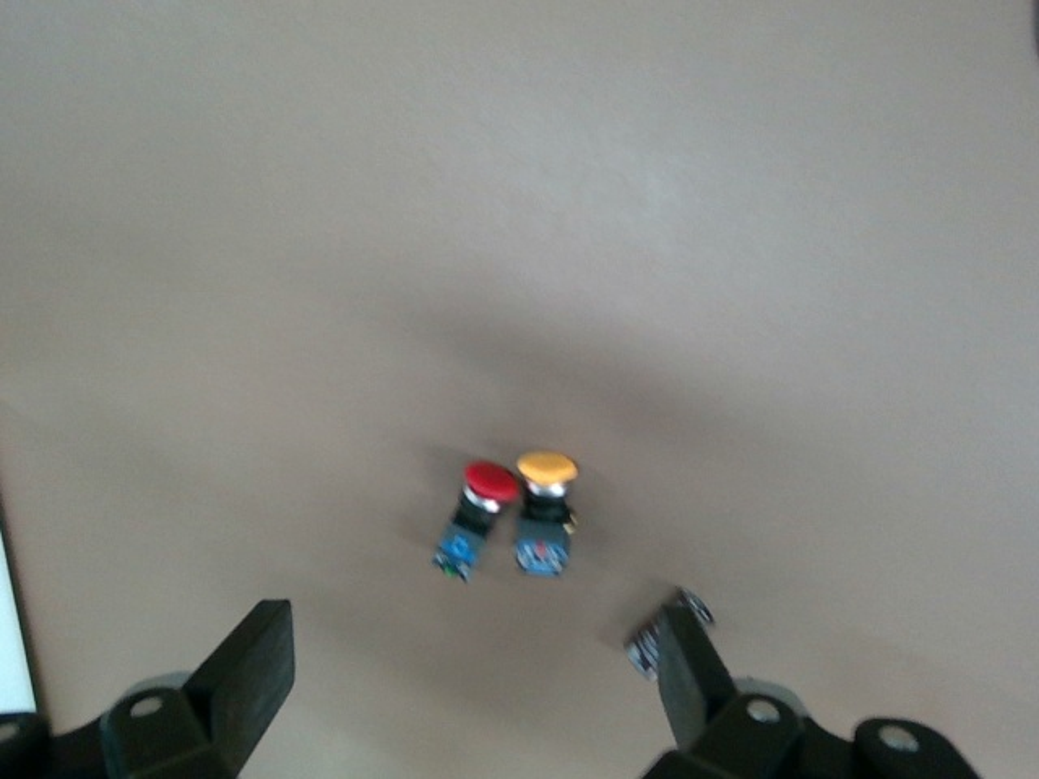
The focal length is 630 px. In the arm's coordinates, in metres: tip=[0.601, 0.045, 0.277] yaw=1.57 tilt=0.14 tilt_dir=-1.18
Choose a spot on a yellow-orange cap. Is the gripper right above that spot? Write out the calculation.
Yellow-orange cap: pixel (546, 469)
Spot straight below the gripper: (557, 409)
Error right in the picture: about -0.006 m
Error up in the picture: about -0.036 m
Picture right, in the arm's axes = (cos(yaw), sin(yaw)) = (cos(1.57), sin(1.57)) = (0.001, 1.000)
Picture up, in the arm's axes = (-sin(yaw), cos(yaw)) = (-1.000, 0.001)
Move = error right * picture right + error up * picture up = -0.006 * (0.001, 1.000) + (-0.036) * (-1.000, 0.001) = (0.036, -0.006) m
Target = tip + move = (0.601, 0.045) + (0.036, -0.006) = (0.637, 0.039) m
Distance to move = sqrt(0.036^2 + (-0.006)^2) = 0.036 m
Lined up (within 0.02 m)? 0.036 >= 0.02, so no
